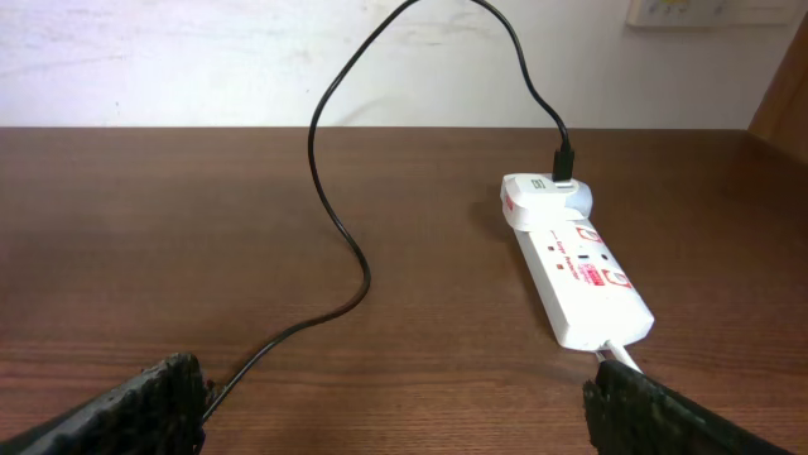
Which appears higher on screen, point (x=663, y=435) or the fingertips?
the fingertips
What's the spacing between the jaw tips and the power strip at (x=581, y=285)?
9.1 inches
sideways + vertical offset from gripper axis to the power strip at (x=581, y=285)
right by 5.0 inches; down by 3.4 inches
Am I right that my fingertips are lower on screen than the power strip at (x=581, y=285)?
yes
